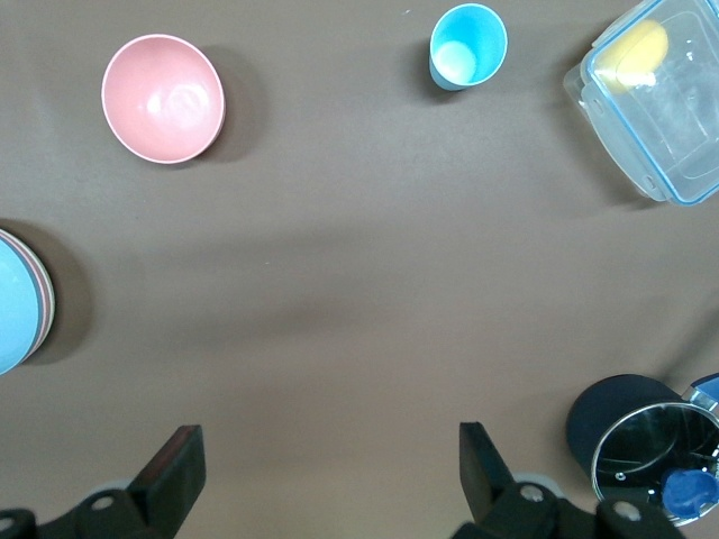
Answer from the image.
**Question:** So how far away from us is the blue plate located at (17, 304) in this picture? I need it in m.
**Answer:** Estimated at 0.538 m.

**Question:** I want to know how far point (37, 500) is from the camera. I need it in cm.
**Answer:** 64.2 cm, roughly.

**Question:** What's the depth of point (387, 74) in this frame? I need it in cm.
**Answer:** 51.2 cm or so.

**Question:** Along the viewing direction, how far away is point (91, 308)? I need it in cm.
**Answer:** Estimated at 58.1 cm.

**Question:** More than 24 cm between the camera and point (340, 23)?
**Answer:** yes

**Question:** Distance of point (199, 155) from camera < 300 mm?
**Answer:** no

